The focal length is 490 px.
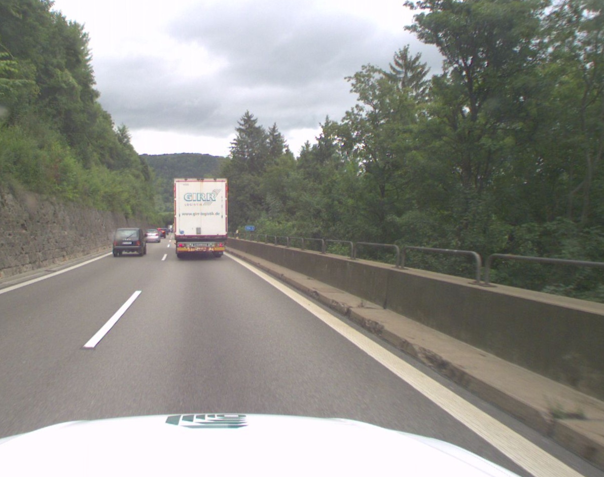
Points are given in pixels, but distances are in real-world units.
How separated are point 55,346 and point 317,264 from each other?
8.66 m

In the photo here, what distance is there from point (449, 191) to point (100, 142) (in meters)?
56.6

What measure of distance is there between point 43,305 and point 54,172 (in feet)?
52.5

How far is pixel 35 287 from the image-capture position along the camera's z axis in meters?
12.1

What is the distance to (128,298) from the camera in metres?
10.2

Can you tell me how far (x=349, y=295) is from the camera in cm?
1047

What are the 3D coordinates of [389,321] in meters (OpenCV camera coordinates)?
(1.19, 1.20, 7.72)

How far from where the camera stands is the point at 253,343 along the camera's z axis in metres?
6.49

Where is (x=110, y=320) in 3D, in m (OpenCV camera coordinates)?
(-3.24, 1.38, 7.87)

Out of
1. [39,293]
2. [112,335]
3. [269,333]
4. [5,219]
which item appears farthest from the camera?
[5,219]

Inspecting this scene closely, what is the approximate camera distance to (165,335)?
6.87 m

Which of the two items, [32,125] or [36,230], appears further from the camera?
[32,125]

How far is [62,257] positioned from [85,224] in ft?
26.7

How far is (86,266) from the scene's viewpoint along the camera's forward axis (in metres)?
19.1

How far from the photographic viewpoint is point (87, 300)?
389 inches

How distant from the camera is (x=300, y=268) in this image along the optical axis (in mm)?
15823

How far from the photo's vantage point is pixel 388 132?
73.5 feet

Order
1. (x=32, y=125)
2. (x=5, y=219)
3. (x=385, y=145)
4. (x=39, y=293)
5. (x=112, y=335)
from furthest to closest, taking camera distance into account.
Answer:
(x=32, y=125)
(x=385, y=145)
(x=5, y=219)
(x=39, y=293)
(x=112, y=335)

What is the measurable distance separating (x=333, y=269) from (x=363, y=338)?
5238mm

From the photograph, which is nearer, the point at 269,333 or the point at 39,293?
the point at 269,333

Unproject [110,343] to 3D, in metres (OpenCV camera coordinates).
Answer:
(-2.58, 1.41, 6.25)

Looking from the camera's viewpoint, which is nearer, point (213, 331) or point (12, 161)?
point (213, 331)

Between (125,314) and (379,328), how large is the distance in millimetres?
4384
